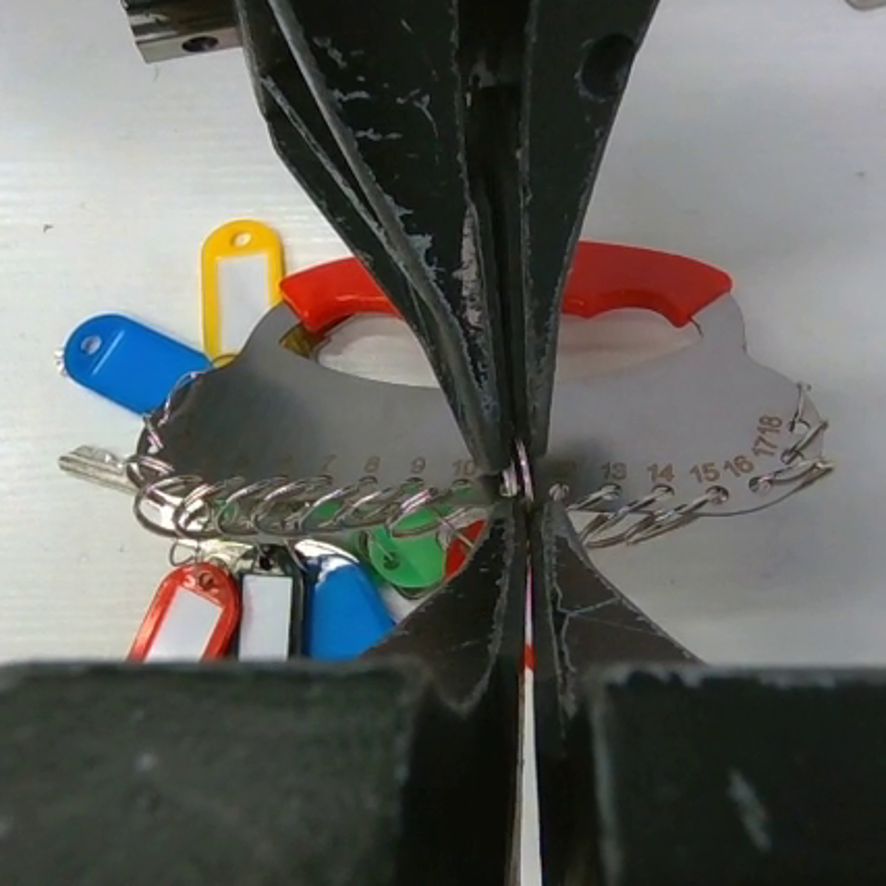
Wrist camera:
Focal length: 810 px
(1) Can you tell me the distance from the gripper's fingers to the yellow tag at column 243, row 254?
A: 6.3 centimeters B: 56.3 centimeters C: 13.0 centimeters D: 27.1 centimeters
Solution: C
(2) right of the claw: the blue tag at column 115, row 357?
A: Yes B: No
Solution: B
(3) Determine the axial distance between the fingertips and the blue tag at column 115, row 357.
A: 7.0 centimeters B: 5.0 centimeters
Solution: A
